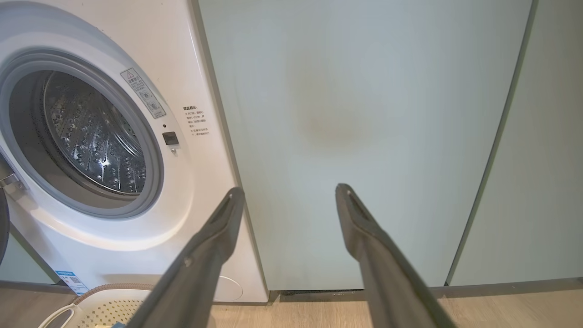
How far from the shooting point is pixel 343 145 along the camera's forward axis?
0.36m

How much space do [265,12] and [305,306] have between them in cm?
65.1

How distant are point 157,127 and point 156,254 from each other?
0.31m

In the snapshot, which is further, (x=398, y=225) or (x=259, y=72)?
(x=398, y=225)

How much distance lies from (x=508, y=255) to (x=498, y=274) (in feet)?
0.20

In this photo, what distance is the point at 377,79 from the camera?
309 mm

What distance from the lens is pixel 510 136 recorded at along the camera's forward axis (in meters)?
0.34

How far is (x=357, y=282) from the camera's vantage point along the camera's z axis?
0.52 meters

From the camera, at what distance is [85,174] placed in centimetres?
52.0

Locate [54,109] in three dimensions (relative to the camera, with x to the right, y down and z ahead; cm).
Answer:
(-53.5, -12.5, 48.1)

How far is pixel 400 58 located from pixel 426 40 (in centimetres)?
3.7

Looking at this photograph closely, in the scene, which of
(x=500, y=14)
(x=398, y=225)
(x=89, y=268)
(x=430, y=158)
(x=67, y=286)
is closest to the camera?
(x=500, y=14)

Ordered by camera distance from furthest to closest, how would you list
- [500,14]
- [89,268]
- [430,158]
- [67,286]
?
1. [67,286]
2. [89,268]
3. [430,158]
4. [500,14]

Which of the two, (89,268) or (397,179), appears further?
(89,268)

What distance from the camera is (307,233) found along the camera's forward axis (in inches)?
17.67

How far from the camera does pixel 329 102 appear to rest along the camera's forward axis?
1.072ft

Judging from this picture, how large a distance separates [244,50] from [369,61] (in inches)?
6.65

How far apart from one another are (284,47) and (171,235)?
0.44 metres

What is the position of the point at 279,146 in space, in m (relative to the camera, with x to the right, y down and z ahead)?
(-0.017, -0.029, 0.363)

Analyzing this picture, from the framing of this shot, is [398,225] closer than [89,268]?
Yes

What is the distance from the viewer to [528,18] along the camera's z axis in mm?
264

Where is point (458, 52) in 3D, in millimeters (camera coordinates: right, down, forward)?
(224, -149, 289)

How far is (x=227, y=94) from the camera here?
12.89 inches
